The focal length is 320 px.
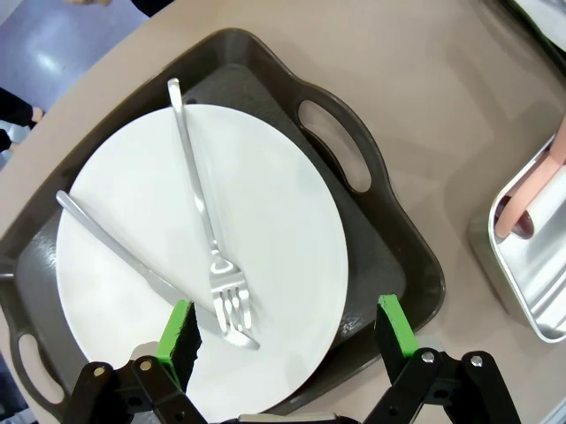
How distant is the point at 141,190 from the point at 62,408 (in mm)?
259

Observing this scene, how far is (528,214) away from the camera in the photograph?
0.603ft

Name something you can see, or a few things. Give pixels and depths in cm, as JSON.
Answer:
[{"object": "knife", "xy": [124, 255], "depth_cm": 24.2}, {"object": "fork", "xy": [200, 203], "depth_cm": 23.7}]

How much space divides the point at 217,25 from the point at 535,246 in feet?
1.203

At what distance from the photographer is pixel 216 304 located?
0.770 ft

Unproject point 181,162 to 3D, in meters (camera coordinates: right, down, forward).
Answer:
(-0.080, -0.044, 0.245)

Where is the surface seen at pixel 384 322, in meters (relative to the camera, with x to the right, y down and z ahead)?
(0.044, 0.045, 0.128)

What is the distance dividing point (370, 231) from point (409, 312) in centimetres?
6.7

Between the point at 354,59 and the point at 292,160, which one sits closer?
the point at 292,160

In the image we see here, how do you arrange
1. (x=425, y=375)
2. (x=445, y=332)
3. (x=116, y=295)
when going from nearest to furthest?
(x=425, y=375) < (x=445, y=332) < (x=116, y=295)

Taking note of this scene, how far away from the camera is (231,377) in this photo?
0.226 meters

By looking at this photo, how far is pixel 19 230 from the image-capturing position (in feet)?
0.849

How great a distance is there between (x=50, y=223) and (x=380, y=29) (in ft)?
1.257

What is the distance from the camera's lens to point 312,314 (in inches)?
8.67

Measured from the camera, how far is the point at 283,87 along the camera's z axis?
248 millimetres

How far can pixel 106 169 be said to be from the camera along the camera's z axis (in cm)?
25.3

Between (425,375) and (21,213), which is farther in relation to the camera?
(21,213)

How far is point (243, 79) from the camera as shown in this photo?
0.264m
